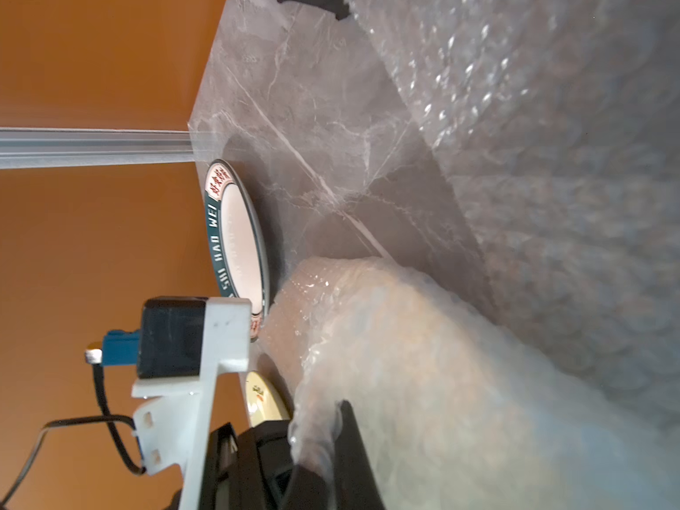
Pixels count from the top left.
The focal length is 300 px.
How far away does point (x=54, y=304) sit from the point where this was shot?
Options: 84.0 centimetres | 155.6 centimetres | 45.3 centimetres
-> 45.3 centimetres
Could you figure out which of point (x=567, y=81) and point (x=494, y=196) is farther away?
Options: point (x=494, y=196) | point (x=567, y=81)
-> point (x=494, y=196)
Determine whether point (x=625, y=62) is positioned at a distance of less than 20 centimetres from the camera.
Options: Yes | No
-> Yes
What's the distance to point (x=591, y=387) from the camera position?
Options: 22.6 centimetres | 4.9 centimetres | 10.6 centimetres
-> 10.6 centimetres
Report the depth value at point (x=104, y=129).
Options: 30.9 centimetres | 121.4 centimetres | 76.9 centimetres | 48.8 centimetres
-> 48.8 centimetres
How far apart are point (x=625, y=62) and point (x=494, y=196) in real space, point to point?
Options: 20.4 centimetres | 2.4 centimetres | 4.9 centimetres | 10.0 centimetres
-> 4.9 centimetres
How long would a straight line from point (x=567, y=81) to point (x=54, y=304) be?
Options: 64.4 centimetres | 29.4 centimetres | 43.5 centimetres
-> 64.4 centimetres
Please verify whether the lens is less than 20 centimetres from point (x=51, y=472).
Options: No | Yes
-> No
